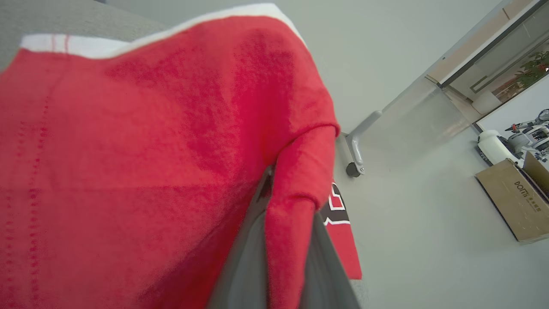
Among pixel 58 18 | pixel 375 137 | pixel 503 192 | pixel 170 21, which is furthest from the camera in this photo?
pixel 503 192

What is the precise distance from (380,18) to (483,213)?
5.773 ft

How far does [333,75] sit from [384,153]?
0.776 metres

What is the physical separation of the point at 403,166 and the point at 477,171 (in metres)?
1.313

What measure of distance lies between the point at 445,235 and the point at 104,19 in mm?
1501

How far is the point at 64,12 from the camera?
0.184m

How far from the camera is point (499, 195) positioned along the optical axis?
1639mm

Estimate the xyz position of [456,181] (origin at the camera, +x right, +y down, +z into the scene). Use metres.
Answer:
(1.414, 0.210, 1.607)

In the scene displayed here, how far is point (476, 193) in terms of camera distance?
1657 mm

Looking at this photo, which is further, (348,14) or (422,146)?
(422,146)

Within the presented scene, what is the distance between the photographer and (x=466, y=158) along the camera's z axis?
202.0cm

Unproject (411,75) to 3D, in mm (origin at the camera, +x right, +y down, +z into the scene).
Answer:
(482, -276, 732)

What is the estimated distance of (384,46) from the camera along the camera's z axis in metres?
0.648

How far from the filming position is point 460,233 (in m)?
1.196

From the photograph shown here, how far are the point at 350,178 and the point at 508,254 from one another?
1.413 meters

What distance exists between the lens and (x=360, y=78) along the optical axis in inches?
28.91

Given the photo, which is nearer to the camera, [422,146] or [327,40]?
[327,40]

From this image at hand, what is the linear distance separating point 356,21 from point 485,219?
1.796 meters

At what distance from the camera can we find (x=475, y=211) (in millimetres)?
1475

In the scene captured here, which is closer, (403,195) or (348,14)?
(348,14)

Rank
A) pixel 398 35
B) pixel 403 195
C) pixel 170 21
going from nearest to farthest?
1. pixel 170 21
2. pixel 398 35
3. pixel 403 195

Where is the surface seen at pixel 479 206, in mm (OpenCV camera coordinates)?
(1558, 395, 1554)

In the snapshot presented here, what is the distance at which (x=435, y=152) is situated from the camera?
1.699m
